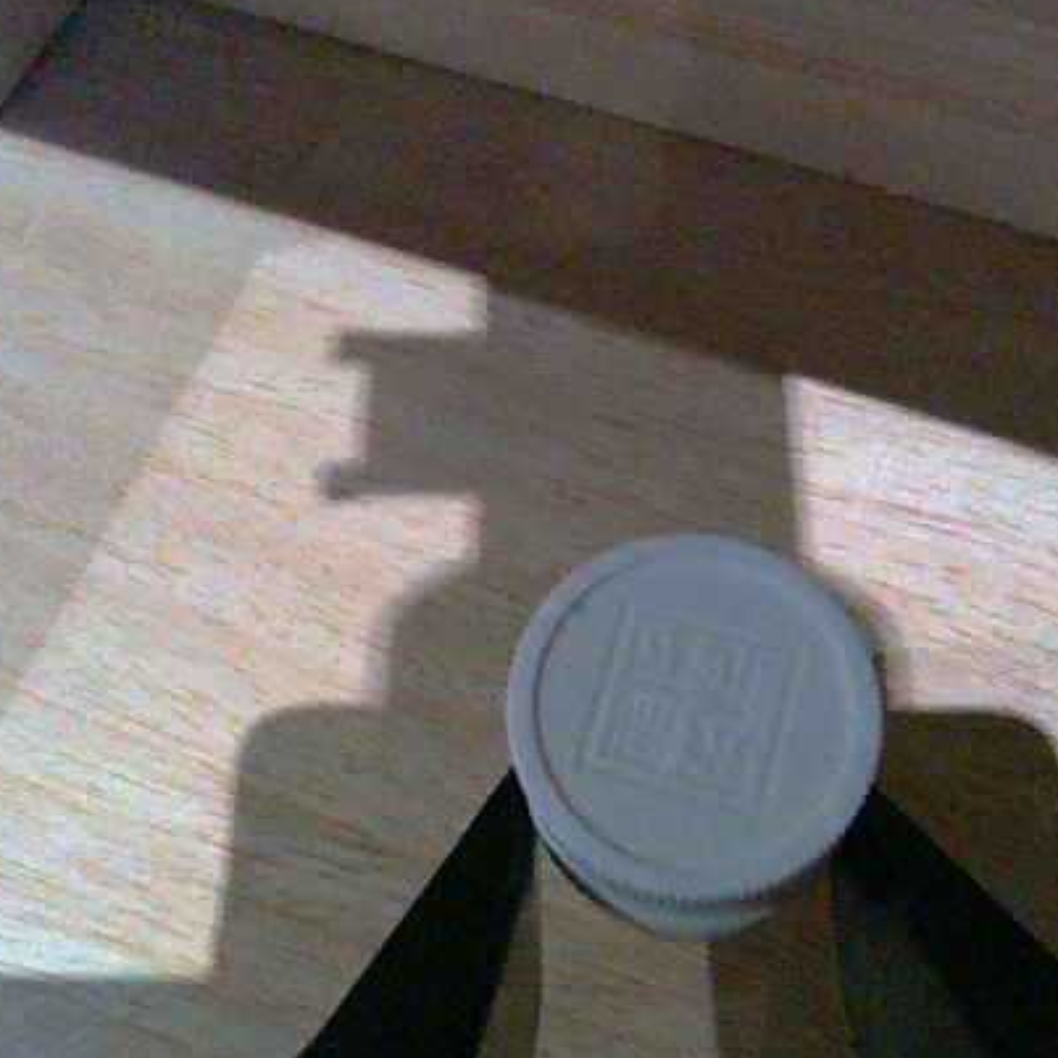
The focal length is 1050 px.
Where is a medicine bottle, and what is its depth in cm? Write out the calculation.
Pixel: (696, 730)
Edges: (555, 589), (823, 857)
Span in pixels = √((823 − 555)² + (857 − 589)²) = 379 px
True span ≈ 2.9 cm
Distance from the camera = focal length × true span / span in pixels = 1050 × 2.9 / 379 = 8.0 cm
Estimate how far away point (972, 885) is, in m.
0.084
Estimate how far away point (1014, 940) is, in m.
0.077
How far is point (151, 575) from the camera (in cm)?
14.2
